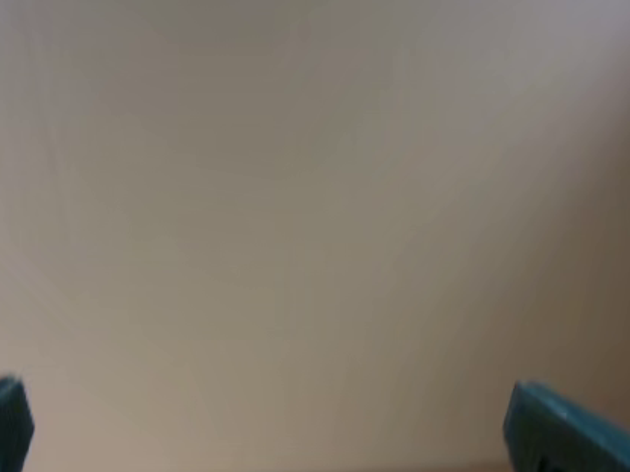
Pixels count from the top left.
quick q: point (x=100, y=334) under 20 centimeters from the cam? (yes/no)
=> no
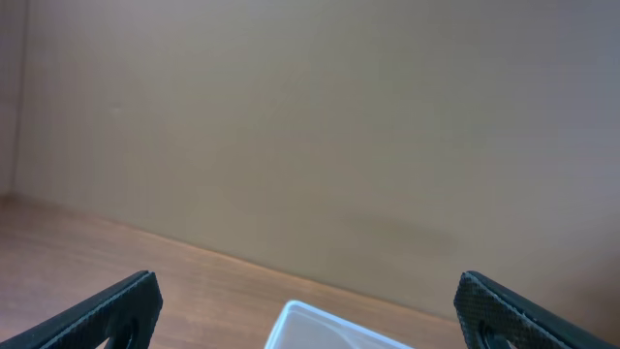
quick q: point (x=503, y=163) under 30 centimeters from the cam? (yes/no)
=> no
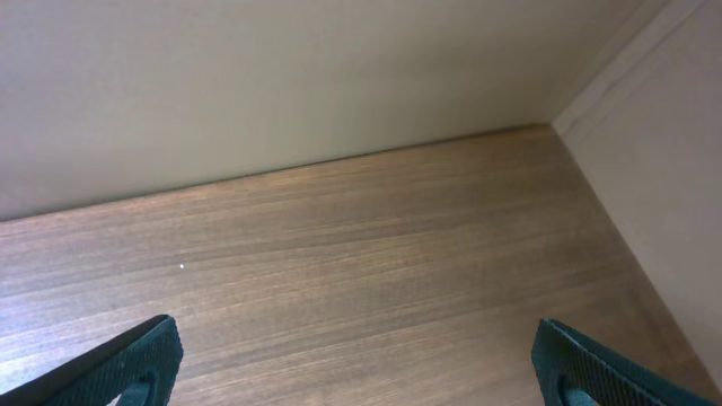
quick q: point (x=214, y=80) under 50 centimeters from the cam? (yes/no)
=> yes
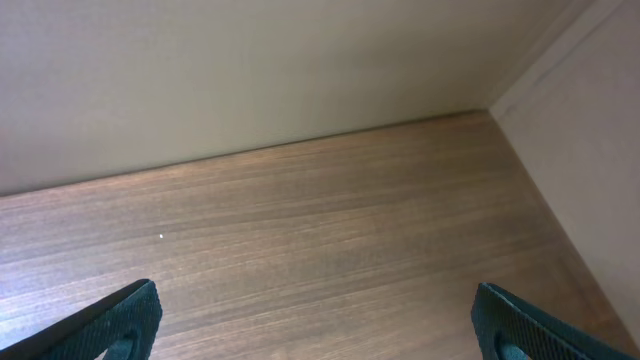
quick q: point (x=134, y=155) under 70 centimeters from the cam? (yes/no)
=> yes
